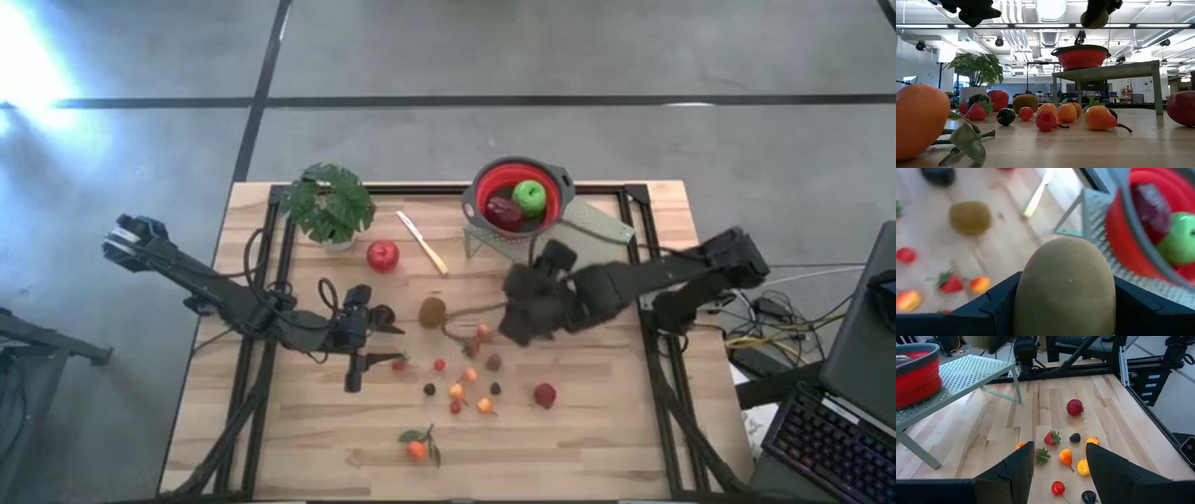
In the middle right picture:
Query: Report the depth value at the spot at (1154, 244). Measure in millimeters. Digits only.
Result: 203
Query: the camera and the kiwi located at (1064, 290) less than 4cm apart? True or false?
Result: false
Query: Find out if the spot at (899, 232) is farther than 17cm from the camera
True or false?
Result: true
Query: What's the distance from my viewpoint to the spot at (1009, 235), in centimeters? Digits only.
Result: 34.8
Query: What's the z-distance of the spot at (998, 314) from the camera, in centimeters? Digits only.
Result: 6.3
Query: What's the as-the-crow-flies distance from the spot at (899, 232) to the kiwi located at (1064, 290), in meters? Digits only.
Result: 0.339
